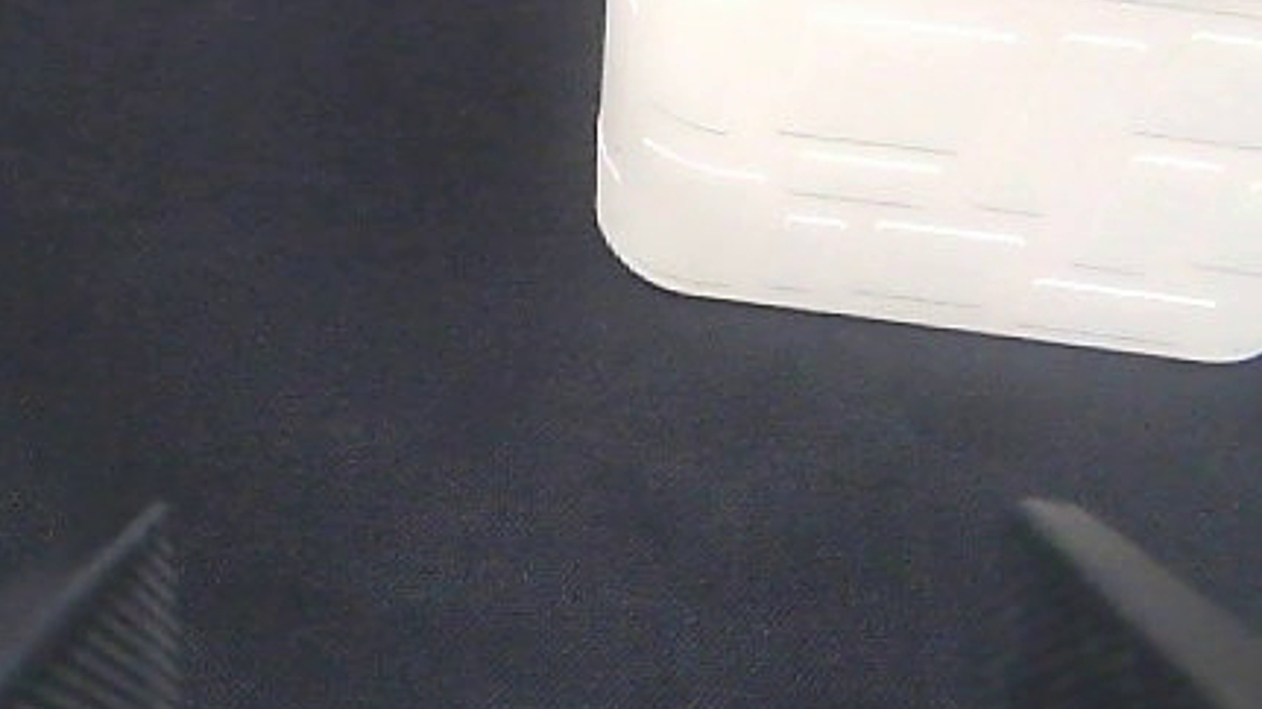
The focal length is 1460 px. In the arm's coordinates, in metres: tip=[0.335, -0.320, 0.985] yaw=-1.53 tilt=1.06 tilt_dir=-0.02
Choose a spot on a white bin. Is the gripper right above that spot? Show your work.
White bin: at (1023, 104)
Where the gripper would land: below the image
Error right in the image ≈ 0.124 m
Error up in the image ≈ 0.193 m
Image right, in the arm's axes = (cos(yaw), sin(yaw)) = (cos(-1.53), sin(-1.53)) = (0.041, -0.999)
Image up, in the arm's axes = (-sin(yaw), cos(yaw)) = (0.999, 0.041)
Move = error right × image right + error up × image up = 0.124 × (0.041, -0.999) + 0.193 × (0.999, 0.041) = (0.198, -0.116) m
New position = tip + move = (0.335, -0.320) + (0.198, -0.116) = (0.533, -0.436) m
Length of the move = √(0.198² + (-0.116)²) = 0.229 m
Lined up (within 0.02 m)? 0.229 ≥ 0.02, so no
